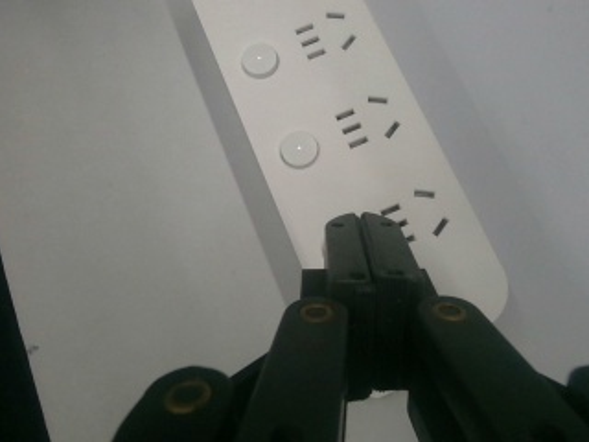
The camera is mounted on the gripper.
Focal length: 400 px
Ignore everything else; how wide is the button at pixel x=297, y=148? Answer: 0.014 metres
